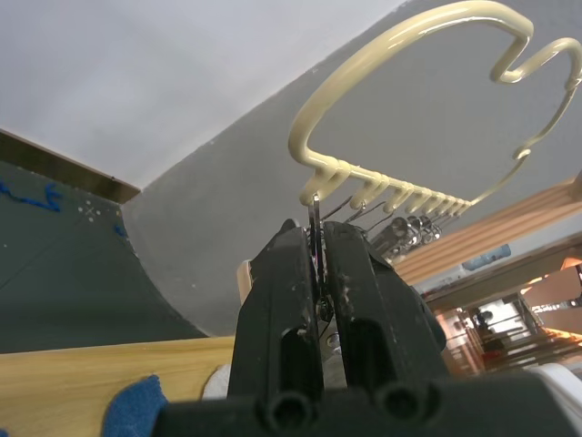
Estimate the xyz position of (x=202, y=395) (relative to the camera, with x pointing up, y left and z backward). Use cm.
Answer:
(-16.8, 8.6, -33.9)

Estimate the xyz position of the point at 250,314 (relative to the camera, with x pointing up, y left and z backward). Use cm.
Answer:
(-1.8, 0.8, -6.8)

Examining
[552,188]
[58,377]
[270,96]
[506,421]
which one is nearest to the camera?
[506,421]

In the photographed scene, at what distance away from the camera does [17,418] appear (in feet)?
0.71

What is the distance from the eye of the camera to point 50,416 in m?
0.23

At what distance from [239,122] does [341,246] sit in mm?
920

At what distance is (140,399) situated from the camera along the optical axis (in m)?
0.28

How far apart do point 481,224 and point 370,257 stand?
39.3 cm

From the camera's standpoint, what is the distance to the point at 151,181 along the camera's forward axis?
1151 millimetres

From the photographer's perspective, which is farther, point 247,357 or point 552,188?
point 552,188

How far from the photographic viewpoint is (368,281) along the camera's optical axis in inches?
2.77

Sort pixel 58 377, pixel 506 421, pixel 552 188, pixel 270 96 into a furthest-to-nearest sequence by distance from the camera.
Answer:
pixel 270 96
pixel 552 188
pixel 58 377
pixel 506 421

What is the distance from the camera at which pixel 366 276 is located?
0.07 meters

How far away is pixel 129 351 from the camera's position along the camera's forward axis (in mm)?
299

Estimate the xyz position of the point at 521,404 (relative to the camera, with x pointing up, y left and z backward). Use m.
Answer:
(-0.024, -0.030, -0.046)

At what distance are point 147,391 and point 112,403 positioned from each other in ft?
0.11

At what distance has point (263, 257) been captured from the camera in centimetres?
10.0

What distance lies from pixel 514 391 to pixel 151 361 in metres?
0.32

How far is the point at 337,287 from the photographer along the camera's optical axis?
7.0 cm

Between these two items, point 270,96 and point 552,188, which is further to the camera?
point 270,96

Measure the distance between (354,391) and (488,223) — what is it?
42.3 centimetres

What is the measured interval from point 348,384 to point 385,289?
0.063ft

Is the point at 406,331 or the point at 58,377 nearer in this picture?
the point at 406,331
